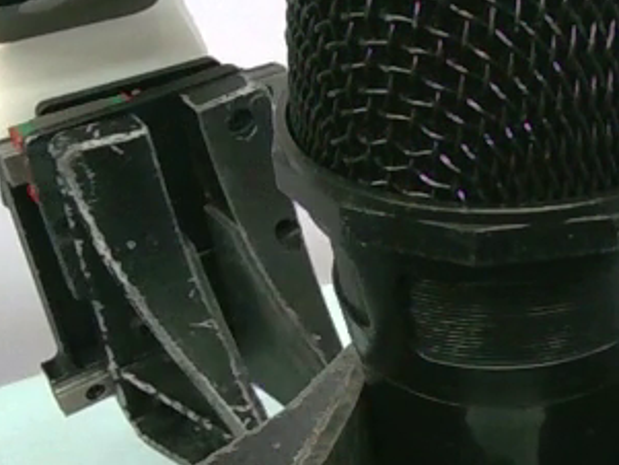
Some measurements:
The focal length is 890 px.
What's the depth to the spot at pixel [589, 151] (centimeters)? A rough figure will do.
8cm.

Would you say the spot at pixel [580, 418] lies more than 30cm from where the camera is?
No.

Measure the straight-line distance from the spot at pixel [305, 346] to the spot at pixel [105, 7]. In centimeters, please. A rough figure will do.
10cm.

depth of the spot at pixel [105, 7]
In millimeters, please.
239mm.

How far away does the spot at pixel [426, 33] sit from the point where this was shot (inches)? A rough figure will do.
3in.

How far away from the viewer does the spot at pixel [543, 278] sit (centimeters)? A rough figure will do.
9cm.

